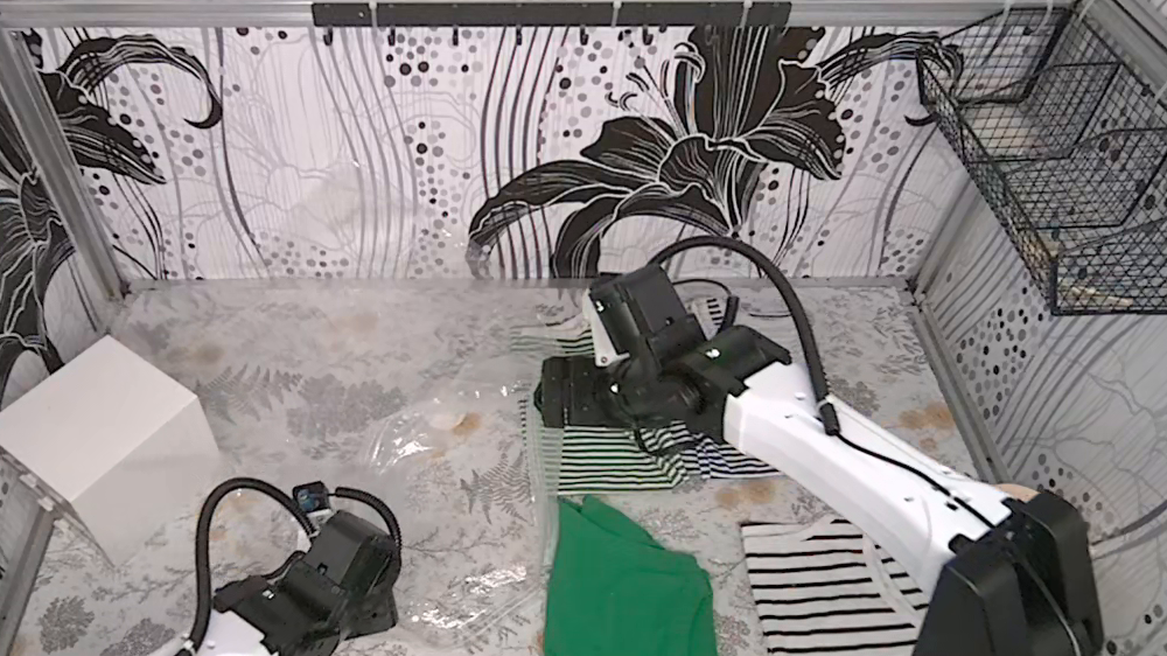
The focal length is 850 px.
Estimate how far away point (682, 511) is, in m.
1.00
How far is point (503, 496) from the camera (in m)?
1.02
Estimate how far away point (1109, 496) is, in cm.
92.1
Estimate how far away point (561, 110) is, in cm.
106.8
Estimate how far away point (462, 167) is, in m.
1.12
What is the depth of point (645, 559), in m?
0.93
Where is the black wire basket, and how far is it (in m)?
(1108, 152), 0.918 m
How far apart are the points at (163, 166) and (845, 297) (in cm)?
95.6
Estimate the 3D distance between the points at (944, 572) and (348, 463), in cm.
70.9
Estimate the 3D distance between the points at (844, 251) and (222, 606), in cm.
101.3
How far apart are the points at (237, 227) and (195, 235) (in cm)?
6.4
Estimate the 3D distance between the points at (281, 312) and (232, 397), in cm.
15.4
